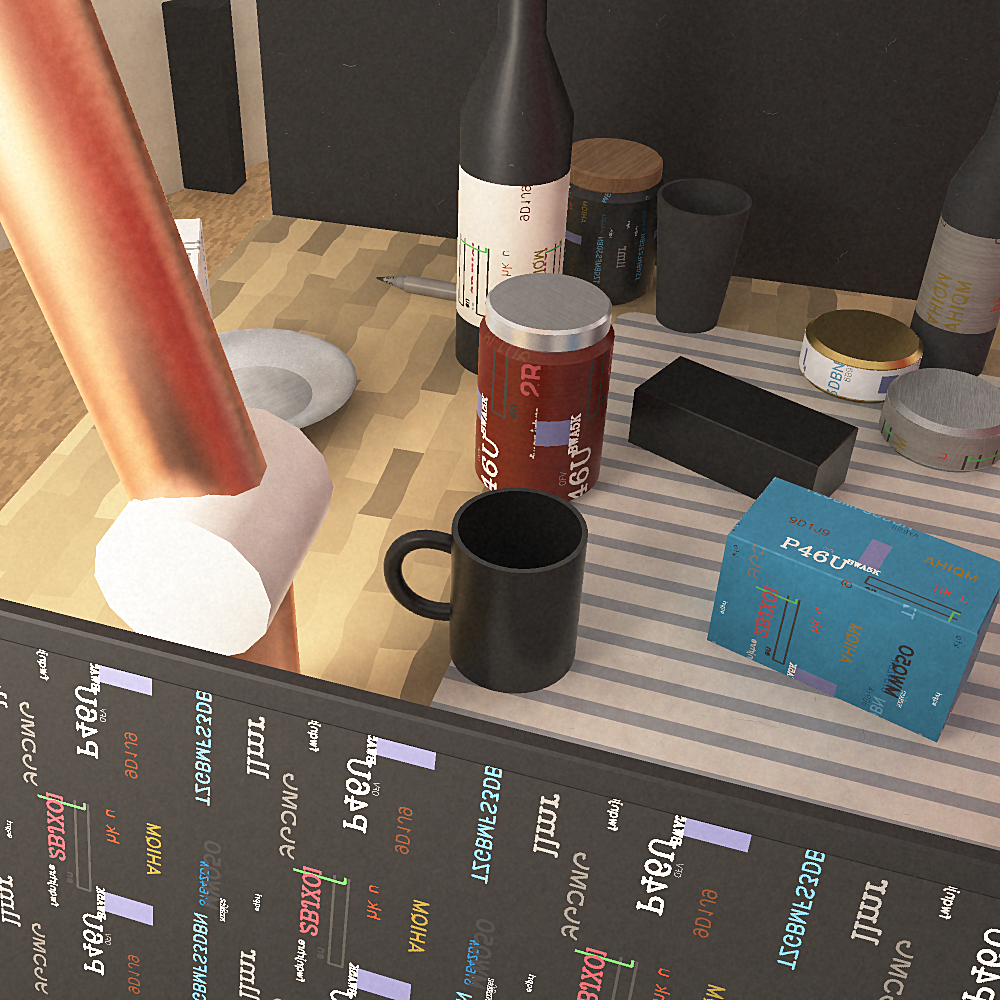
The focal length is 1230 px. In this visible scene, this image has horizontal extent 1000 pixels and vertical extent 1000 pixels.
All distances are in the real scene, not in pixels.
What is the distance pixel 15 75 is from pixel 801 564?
422 mm

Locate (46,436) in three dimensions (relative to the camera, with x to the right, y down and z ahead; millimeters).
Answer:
(-847, -119, 2289)

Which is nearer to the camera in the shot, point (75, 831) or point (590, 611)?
point (75, 831)

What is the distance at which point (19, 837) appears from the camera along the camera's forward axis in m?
0.393

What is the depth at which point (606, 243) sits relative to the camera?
956 mm

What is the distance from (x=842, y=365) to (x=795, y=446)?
0.460ft

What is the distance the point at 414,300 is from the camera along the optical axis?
99.0 cm

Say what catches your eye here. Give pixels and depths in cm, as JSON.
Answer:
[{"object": "can", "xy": [858, 354], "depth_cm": 87.5}, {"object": "mug", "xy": [499, 604], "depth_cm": 61.0}]

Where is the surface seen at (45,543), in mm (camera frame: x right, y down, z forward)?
(-271, 26, 732)

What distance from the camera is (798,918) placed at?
32.4cm

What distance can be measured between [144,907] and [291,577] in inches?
5.73

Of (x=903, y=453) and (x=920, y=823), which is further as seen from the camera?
(x=903, y=453)

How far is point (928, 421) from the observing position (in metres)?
0.809

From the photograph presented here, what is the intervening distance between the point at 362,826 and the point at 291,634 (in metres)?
0.185

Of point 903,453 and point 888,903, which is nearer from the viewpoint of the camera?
point 888,903

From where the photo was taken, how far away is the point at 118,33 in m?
2.864

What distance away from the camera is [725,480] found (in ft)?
2.617

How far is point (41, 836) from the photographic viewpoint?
390 mm
